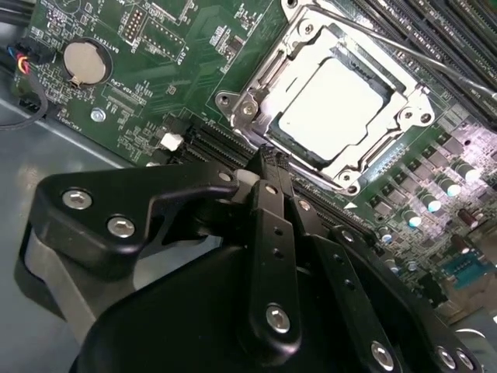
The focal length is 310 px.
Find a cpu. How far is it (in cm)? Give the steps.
Position in the image: (335, 101)
Edges: (305, 147), (360, 78)
Apparent size = √((360 − 305)² + (147 − 78)²) = 88 px
Real size ≈ 4.3 cm
Distance from the camera = focal length × real size / apparent size = 310 × 4.3 / 88 = 15.1 cm
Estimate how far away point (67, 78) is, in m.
0.16
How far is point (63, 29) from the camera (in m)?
0.15
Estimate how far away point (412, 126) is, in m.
0.17
